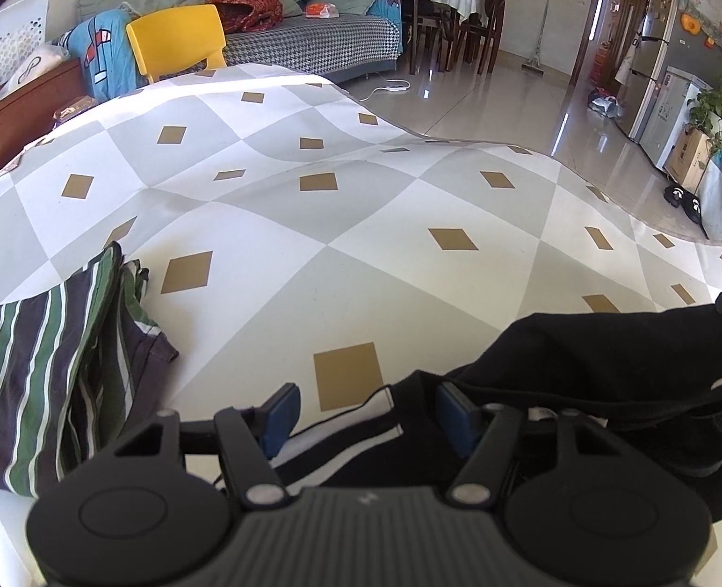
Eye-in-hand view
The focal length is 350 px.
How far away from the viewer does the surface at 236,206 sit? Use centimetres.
Somewhere near 34.7 centimetres.
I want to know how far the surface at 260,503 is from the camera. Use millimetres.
Maybe 55 millimetres.
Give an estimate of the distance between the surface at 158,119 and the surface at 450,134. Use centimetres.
About 109.6 centimetres.
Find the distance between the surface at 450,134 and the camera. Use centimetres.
125.6 centimetres.
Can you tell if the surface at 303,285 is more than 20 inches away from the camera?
no
